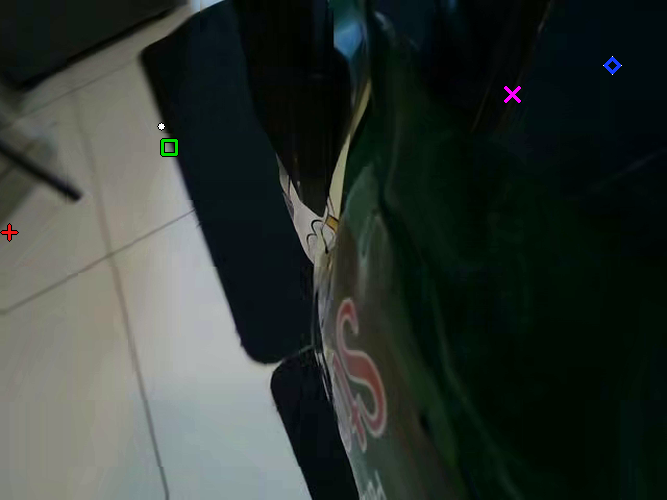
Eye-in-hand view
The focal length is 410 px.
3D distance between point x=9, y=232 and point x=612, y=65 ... 99.4 centimeters
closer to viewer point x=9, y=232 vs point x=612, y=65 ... point x=612, y=65
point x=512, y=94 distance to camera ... 6.9 centimeters
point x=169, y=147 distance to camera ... 77.3 centimeters
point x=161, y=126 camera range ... 79.3 centimeters
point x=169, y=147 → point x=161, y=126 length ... 5.6 centimeters
